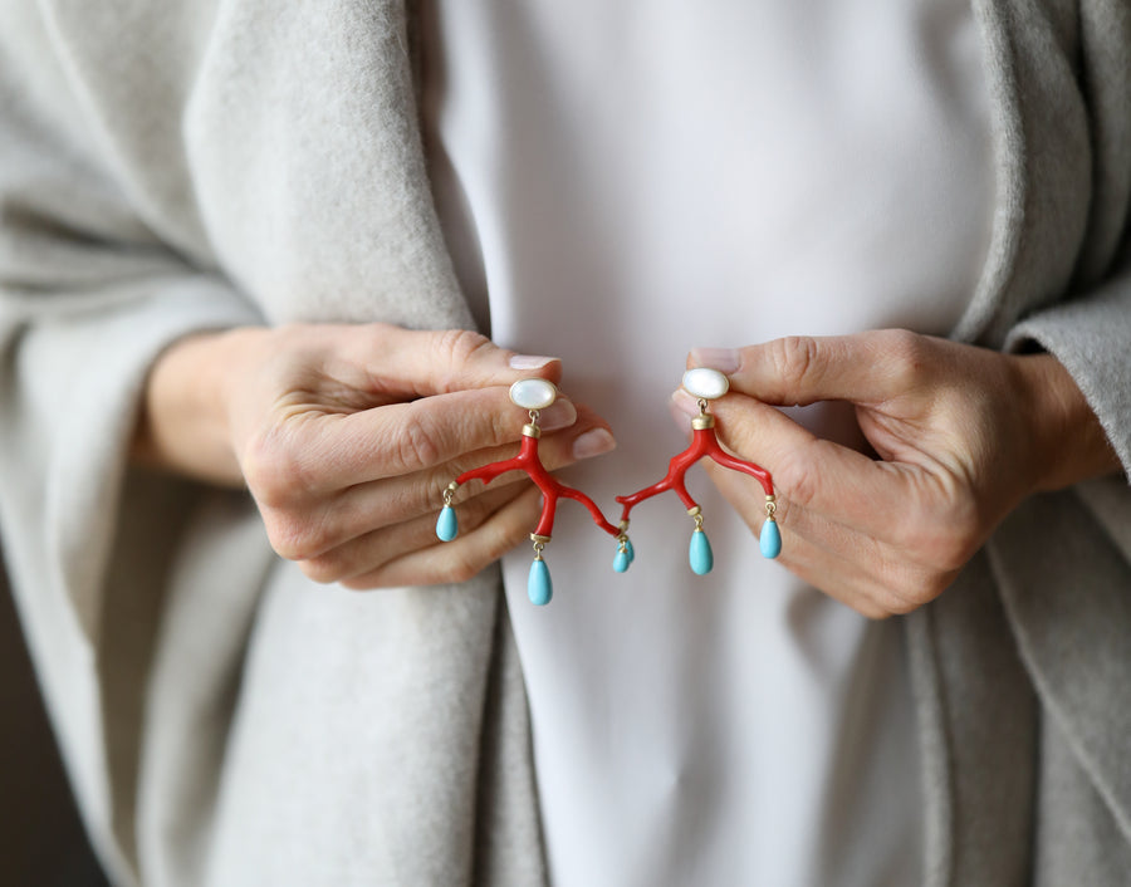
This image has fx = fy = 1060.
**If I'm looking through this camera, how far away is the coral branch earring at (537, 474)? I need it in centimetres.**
About 29.8 cm from the camera.

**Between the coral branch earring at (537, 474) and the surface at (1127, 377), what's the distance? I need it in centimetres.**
Close to 17.9 cm.

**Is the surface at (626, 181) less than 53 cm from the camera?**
Yep.

